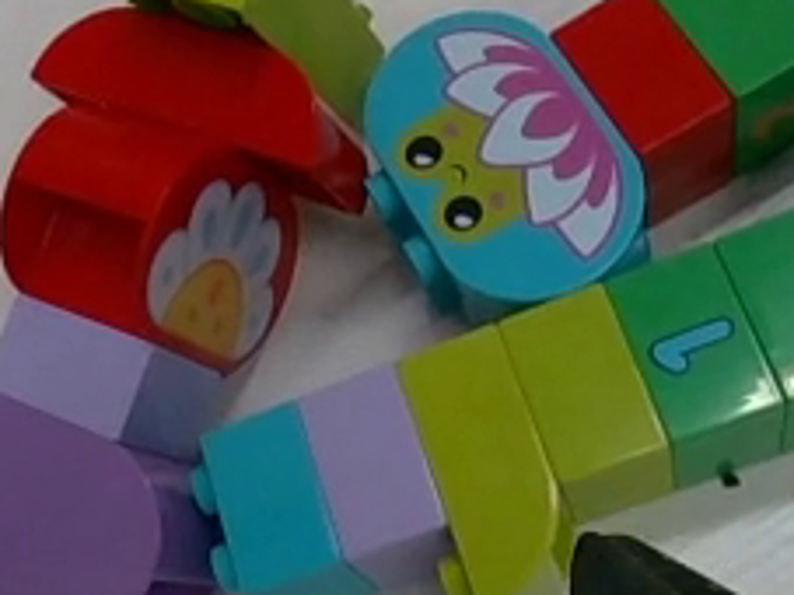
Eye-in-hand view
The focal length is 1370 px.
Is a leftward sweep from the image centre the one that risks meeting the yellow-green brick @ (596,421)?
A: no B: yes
A
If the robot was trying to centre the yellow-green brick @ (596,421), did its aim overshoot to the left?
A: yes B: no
A
